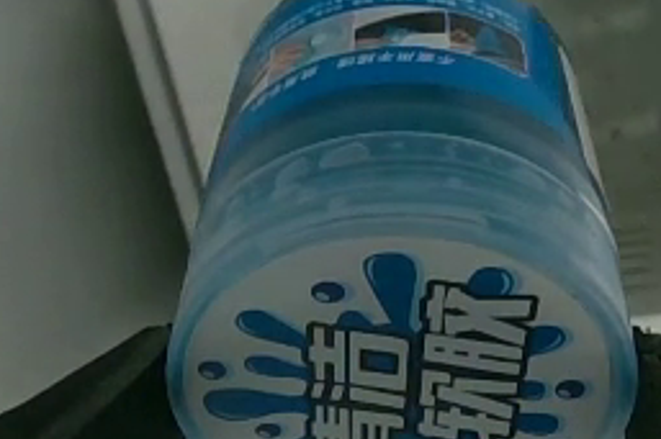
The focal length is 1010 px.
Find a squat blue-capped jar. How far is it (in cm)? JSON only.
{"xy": [402, 350], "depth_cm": 12.7}
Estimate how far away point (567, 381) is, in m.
0.130
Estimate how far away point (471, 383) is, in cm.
13.1
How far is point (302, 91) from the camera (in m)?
0.144
